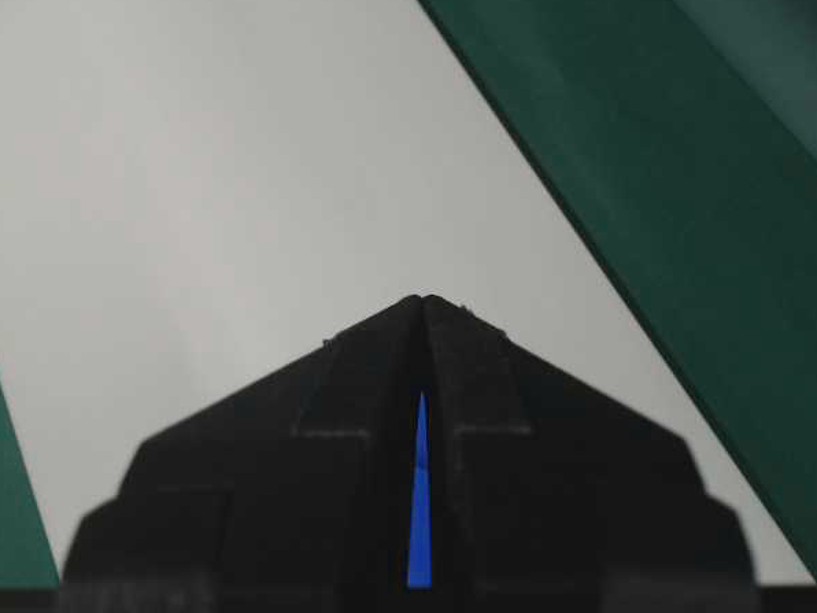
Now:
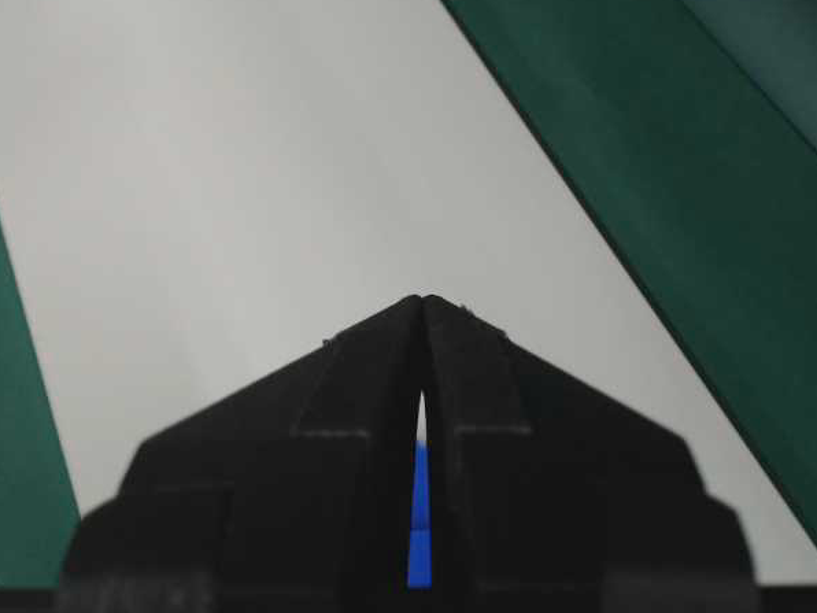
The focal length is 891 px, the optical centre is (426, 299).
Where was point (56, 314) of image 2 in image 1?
[23, 325]
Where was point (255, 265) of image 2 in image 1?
[226, 270]
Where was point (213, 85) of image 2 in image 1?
[176, 81]
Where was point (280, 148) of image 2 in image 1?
[248, 147]
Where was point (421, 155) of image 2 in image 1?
[393, 152]
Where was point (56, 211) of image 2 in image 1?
[19, 217]
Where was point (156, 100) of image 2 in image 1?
[118, 97]
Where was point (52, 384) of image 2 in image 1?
[22, 398]
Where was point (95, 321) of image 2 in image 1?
[63, 332]
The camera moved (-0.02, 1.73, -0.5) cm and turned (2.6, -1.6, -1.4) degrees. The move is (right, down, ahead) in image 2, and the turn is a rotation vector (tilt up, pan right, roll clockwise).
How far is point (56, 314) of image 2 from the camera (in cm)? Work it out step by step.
Same point in image 1: (23, 325)
Lens distortion: small
Corrected for the turn = (23, 325) rotated by (-2.6, 1.6, 1.4) degrees = (51, 356)
Disparity in y = 356 - 314 = 42 px
Pixels from centre = 356 - 299 = 57 px
Depth = (focal length * move down - pixels from centre * move ahead) / disparity = (891 * 1.73 - 57 * (-0.5)) / 42 = (1541.43 - (-28.5)) / 42 = 1569.93 / 42 = 37.4 cm
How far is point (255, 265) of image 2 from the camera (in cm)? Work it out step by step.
Same point in image 1: (226, 270)
Lens distortion: small
Corrected for the turn = (226, 270) rotated by (-2.6, 1.6, 1.4) degrees = (252, 306)
Disparity in y = 306 - 265 = 41 px
Pixels from centre = 306 - 299 = 7 px
Depth = (focal length * move down - pixels from centre * move ahead) / disparity = (891 * 1.73 - 7 * (-0.5)) / 41 = (1541.43 - (-3.5)) / 41 = 1544.93 / 41 = 37.7 cm
